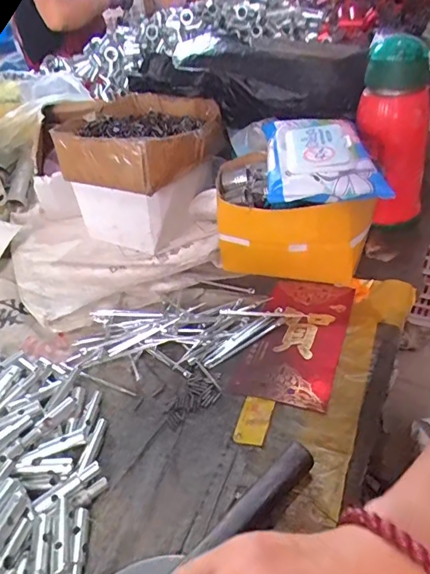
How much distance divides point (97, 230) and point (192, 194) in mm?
141

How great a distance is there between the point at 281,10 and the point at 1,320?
0.947 metres

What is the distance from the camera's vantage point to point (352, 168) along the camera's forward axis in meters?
0.430

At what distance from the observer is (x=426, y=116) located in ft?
1.627

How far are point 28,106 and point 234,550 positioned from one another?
2.169 ft

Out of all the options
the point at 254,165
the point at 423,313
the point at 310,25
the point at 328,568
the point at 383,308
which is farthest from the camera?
the point at 423,313

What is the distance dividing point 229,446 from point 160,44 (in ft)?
3.234

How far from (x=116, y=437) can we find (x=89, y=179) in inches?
12.01

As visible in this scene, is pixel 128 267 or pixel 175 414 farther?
pixel 128 267

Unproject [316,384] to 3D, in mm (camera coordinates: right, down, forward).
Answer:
(88, 84, 390)

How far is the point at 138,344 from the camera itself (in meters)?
0.443

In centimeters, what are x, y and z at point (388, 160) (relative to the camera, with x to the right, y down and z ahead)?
(20.8, -15.1, 54.4)

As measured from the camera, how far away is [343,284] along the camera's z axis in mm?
497

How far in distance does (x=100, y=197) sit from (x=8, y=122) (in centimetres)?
22.6

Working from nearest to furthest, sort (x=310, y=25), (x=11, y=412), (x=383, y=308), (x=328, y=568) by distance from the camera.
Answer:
(x=328, y=568) < (x=11, y=412) < (x=383, y=308) < (x=310, y=25)

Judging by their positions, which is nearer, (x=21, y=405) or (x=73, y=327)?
(x=21, y=405)

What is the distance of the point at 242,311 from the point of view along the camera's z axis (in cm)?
46.3

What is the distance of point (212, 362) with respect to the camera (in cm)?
42.7

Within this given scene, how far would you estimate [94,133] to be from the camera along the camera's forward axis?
574mm

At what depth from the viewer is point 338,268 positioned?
1.595 feet

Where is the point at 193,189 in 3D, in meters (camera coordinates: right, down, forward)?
(-0.028, -0.130, 0.606)

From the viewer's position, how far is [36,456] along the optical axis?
1.143ft

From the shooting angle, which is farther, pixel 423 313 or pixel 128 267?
pixel 423 313
